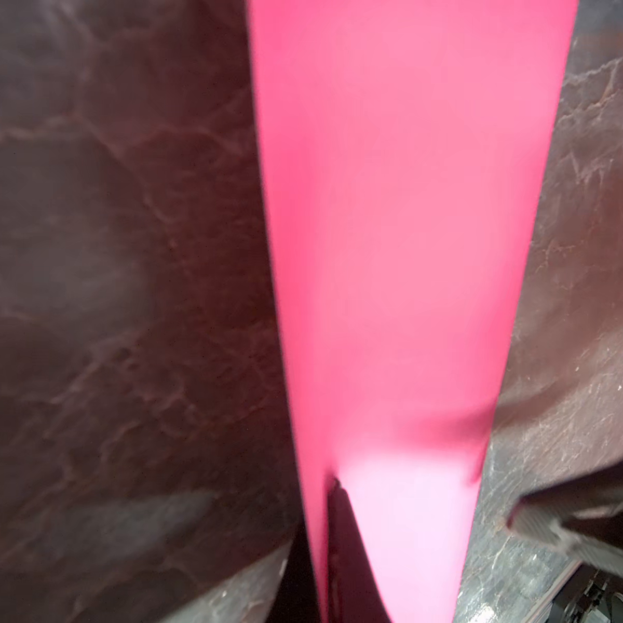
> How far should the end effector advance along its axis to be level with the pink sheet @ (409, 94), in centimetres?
2.1 cm
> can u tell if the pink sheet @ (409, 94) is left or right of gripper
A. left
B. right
B.
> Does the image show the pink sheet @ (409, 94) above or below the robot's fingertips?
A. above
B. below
A.
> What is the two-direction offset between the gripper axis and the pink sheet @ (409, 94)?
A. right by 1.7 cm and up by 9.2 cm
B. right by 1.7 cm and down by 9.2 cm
A.
